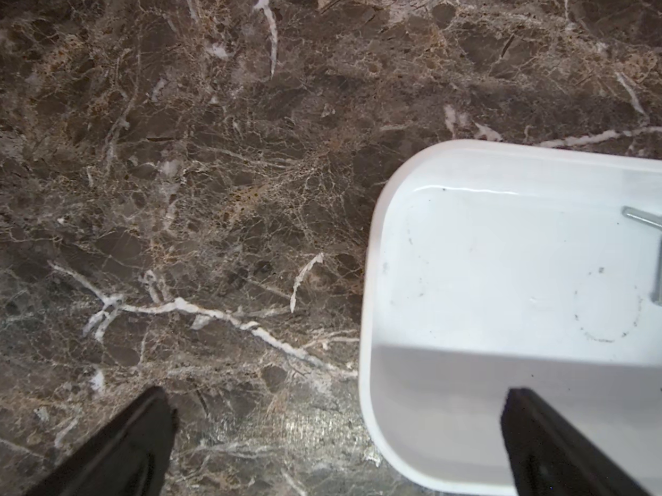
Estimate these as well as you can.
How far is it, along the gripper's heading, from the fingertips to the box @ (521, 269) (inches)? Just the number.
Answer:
5.3
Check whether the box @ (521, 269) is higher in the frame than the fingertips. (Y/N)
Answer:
Y
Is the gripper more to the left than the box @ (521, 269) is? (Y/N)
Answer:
Y
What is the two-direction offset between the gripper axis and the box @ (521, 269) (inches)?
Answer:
right: 4.9, down: 2.3
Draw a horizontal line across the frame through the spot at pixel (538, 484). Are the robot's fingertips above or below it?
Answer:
above
